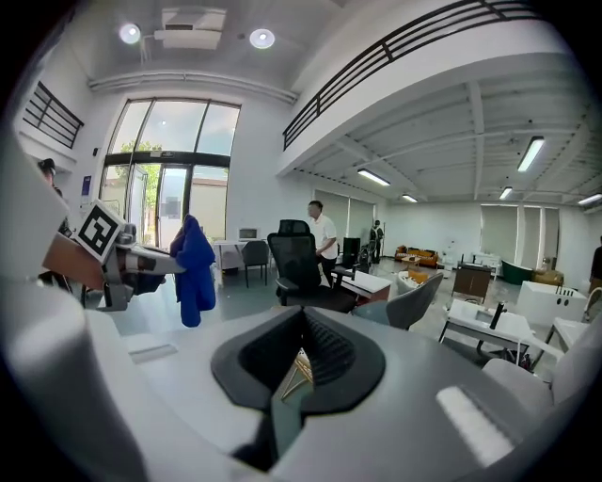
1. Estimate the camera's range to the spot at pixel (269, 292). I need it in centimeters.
219
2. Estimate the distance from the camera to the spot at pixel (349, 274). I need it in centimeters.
120
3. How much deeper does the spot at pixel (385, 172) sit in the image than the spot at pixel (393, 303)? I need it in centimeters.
258
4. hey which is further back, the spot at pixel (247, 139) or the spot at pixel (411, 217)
spot at pixel (411, 217)
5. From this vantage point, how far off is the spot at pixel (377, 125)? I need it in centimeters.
163
